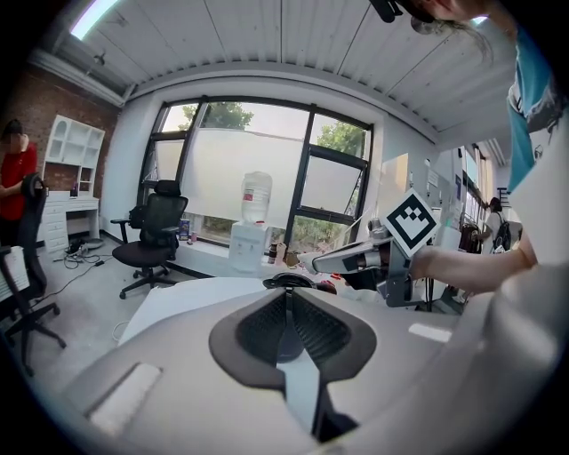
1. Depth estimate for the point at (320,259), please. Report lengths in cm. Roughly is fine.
I'd say 21 centimeters.
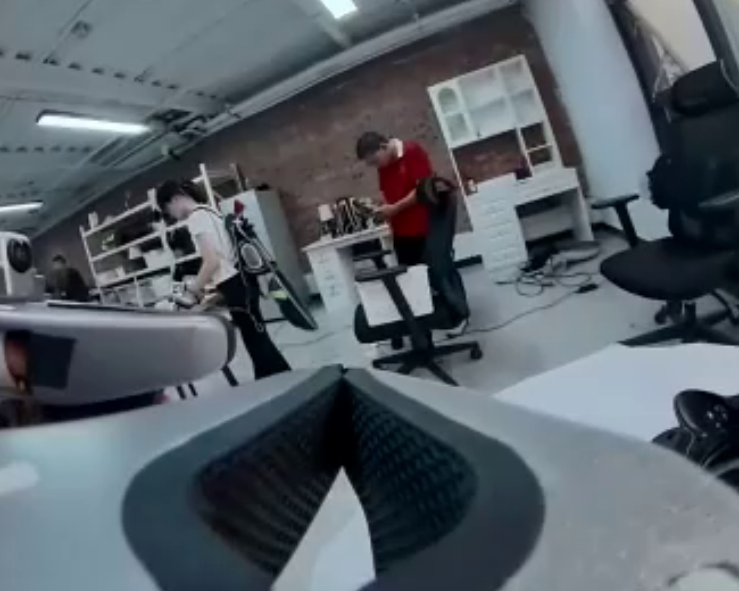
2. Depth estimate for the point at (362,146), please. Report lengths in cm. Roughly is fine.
I'd say 200 centimeters.
